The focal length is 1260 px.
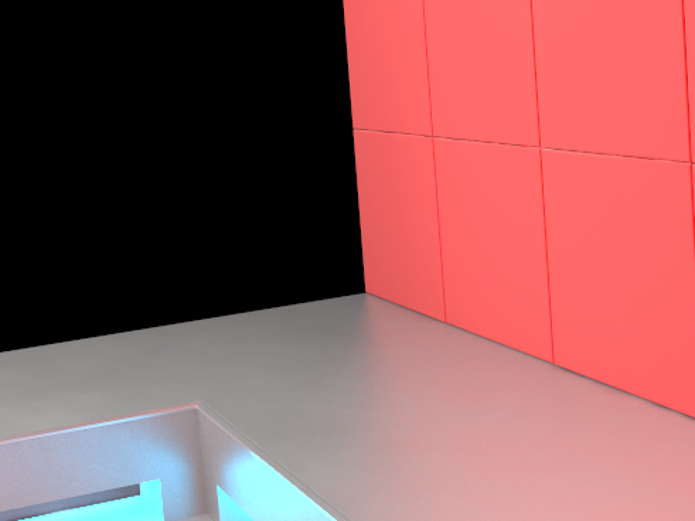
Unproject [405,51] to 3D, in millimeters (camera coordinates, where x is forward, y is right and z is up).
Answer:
(3382, 156, 563)

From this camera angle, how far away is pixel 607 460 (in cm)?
234

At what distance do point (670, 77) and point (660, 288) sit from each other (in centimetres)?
42

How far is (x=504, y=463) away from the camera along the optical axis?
2353 millimetres

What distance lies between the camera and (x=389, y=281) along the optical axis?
3686mm

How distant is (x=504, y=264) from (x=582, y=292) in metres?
0.31

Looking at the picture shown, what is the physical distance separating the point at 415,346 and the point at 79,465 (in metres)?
0.92

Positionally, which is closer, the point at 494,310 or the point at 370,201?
the point at 494,310

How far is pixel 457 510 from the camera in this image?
7.06 feet

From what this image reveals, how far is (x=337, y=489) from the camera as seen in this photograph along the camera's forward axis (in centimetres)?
227

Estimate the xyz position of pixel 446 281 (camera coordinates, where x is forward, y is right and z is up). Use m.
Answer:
(3.37, 0.26, -0.05)

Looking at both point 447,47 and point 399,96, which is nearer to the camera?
point 447,47

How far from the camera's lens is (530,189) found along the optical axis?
116 inches

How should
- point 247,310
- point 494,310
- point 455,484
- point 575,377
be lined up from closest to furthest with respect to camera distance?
point 455,484, point 575,377, point 494,310, point 247,310

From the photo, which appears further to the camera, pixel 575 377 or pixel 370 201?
pixel 370 201

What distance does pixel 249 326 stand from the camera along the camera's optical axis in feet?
11.6

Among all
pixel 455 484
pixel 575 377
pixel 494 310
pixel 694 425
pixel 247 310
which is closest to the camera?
pixel 455 484

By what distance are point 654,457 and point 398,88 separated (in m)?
1.44

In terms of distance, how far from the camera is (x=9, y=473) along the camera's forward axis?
105 inches

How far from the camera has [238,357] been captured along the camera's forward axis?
3.20 metres

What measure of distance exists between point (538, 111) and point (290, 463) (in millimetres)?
999

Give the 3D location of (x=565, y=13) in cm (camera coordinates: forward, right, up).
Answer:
(270, 46, 53)

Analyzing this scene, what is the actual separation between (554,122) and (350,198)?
109cm
